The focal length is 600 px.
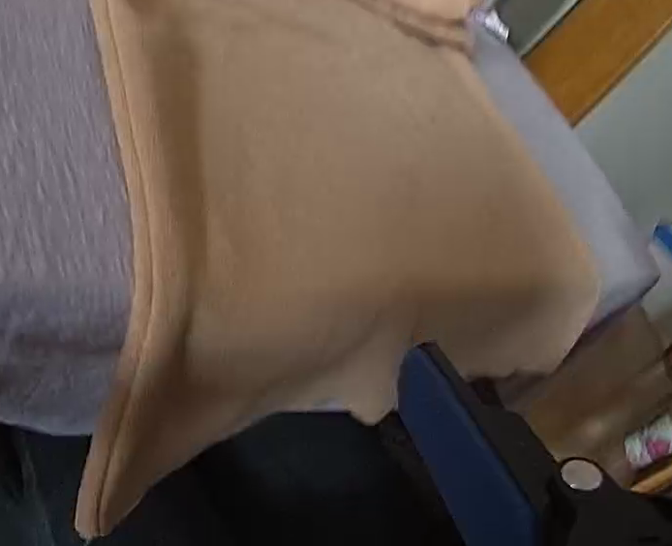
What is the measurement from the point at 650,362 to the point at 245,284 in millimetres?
2803

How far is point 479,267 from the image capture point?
0.29 metres

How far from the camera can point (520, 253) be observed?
343mm

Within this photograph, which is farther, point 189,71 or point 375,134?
point 375,134

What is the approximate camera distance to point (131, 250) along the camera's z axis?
0.14m

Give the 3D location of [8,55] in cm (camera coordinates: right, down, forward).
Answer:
(-9.3, -6.3, 14.6)

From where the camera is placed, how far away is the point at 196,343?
0.15m

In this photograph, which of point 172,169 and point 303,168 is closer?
point 172,169

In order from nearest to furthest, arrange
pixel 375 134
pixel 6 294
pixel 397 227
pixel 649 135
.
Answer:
pixel 6 294 < pixel 397 227 < pixel 375 134 < pixel 649 135

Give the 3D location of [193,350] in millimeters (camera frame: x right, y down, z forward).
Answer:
(-37, 21, 154)

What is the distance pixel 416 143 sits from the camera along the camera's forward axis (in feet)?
1.06

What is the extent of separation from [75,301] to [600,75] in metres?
2.17

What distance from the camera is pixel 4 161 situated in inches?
4.97

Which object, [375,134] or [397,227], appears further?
[375,134]

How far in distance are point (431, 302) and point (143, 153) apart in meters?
0.14

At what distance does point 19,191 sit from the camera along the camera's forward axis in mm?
125

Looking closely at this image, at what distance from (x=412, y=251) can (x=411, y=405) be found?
0.13 m

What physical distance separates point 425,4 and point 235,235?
382 millimetres

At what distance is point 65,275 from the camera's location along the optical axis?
0.406 ft

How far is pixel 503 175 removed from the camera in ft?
1.34

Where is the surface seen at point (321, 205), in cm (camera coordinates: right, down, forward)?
(-0.5, -2.4, 21.7)

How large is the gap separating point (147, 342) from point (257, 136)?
10.0cm

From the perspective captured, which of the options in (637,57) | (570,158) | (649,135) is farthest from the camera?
(649,135)
